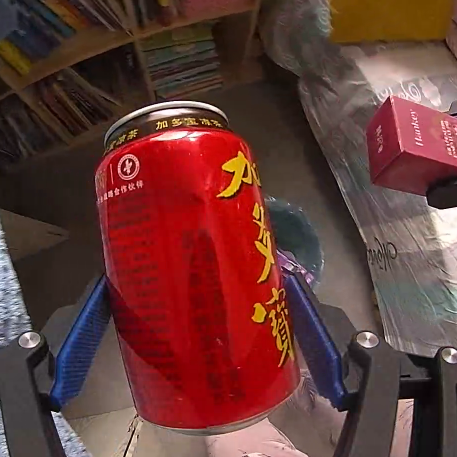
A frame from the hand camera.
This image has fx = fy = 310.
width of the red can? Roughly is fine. 53 mm or so.
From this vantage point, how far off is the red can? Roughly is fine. Approximately 79 mm.
